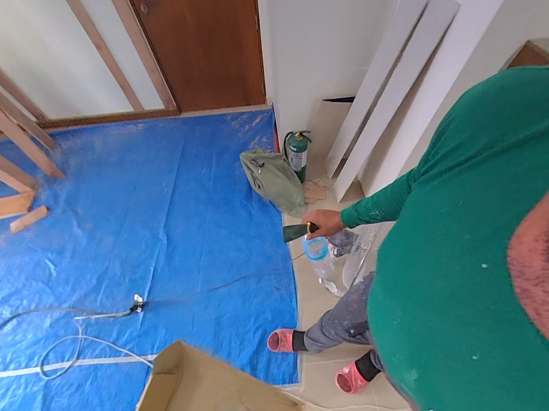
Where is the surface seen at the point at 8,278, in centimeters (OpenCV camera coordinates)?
(-183.0, 50.4, 159.2)

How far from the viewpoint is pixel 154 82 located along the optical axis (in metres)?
2.36

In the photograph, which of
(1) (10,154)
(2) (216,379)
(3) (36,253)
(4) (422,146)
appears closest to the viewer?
(2) (216,379)

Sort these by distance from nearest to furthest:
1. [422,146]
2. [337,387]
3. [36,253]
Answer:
1. [422,146]
2. [337,387]
3. [36,253]

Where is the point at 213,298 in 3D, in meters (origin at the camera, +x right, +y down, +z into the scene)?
(-0.391, 0.598, 1.492)

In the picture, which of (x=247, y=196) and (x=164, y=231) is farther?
(x=247, y=196)

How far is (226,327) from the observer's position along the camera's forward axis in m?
1.40

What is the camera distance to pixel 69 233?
1.73 metres

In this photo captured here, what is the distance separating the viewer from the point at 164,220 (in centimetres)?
175.3

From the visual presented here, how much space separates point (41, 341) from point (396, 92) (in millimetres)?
2434

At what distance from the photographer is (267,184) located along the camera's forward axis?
1.75 metres

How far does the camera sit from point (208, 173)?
2039mm

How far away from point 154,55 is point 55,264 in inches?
76.83

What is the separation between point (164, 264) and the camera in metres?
1.59

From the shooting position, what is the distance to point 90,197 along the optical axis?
1.92 meters

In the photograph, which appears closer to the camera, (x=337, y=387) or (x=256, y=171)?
(x=337, y=387)

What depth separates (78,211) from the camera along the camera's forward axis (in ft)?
5.90

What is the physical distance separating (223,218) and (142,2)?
5.853ft

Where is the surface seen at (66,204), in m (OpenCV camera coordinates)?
(-1.661, -0.011, 1.844)

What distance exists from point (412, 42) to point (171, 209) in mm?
1784

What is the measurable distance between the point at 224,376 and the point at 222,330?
3.396ft

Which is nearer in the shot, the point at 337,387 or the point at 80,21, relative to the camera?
the point at 337,387

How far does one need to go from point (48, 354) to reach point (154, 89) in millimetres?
2311
